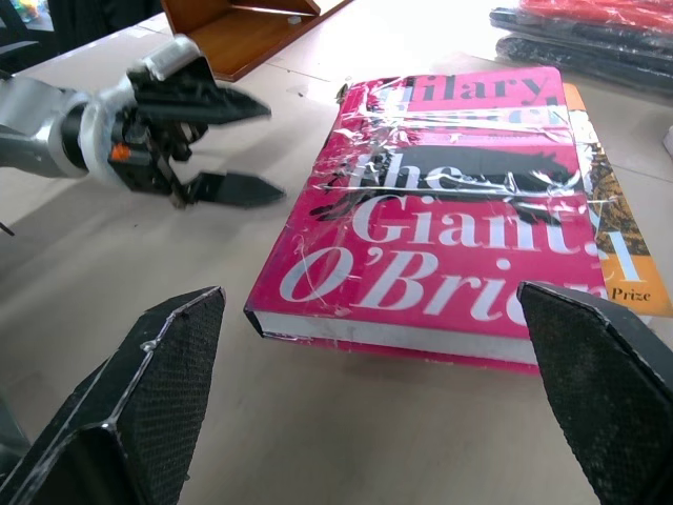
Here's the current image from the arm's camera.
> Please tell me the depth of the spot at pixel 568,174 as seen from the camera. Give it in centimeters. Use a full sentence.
Relative to the camera, the spot at pixel 568,174 sits at a depth of 20.7 cm.
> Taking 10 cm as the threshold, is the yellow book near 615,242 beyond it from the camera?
Yes
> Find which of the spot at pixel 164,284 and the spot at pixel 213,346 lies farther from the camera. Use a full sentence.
Measured from the camera, the farther of the spot at pixel 164,284 and the spot at pixel 213,346 is the spot at pixel 164,284.
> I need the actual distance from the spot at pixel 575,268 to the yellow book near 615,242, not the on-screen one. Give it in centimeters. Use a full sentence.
The 3D distance between the spot at pixel 575,268 and the yellow book near 615,242 comes to 3.3 cm.
